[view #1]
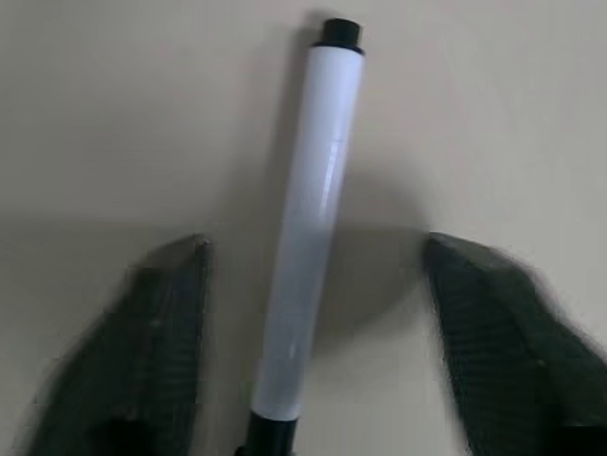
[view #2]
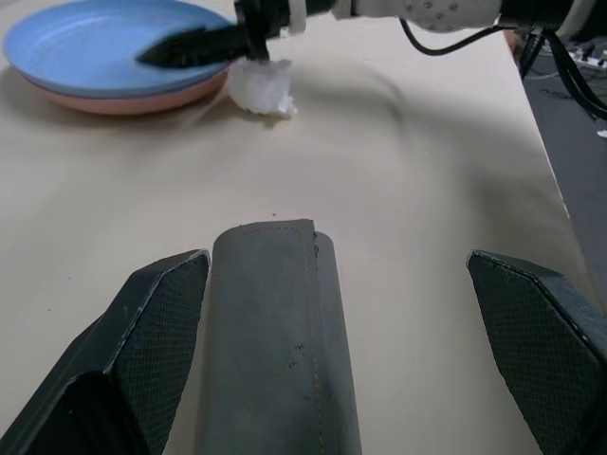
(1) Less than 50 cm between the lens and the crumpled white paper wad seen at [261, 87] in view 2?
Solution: yes
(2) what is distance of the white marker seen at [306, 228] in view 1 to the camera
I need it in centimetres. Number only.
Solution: 9.9
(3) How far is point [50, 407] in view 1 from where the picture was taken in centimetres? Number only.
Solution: 6.2
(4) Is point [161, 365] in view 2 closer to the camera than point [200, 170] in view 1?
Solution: yes
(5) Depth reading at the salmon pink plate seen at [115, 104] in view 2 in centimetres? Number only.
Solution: 27.7
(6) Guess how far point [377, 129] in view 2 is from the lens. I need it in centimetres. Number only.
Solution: 30.5
